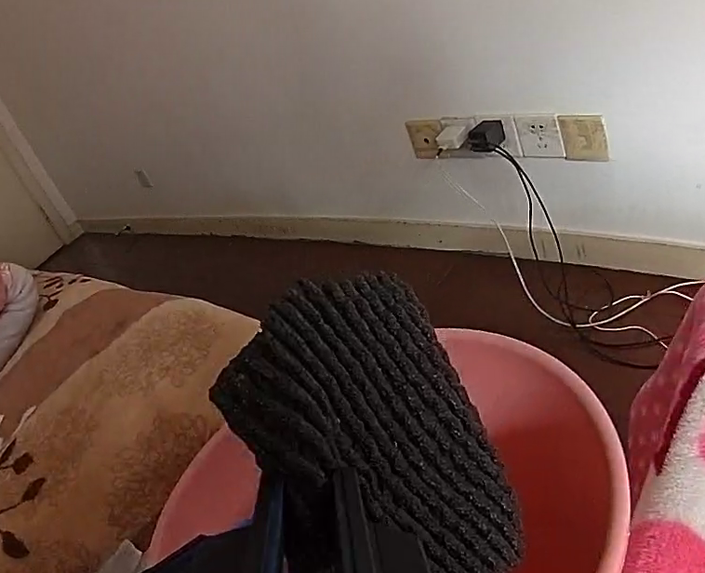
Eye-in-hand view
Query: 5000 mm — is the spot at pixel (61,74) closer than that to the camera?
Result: Yes
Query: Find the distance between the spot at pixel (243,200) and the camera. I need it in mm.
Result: 1773 mm
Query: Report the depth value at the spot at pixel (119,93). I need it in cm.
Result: 177.0 cm
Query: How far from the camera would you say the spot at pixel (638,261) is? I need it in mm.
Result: 1008 mm
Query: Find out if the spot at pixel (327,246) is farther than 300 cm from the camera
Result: No
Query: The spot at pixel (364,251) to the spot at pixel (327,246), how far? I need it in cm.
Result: 15.2 cm
